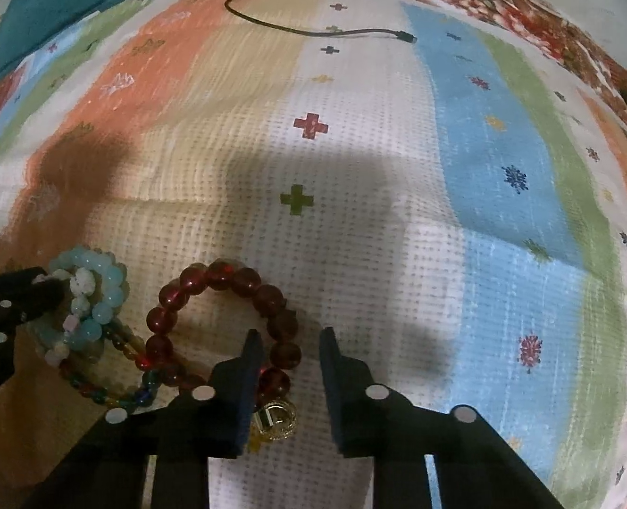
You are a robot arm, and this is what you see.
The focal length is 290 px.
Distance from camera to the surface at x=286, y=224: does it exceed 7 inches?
no
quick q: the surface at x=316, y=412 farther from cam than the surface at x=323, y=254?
no
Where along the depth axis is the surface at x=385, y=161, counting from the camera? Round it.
6 inches
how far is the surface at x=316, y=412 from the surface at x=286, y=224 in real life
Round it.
3 inches
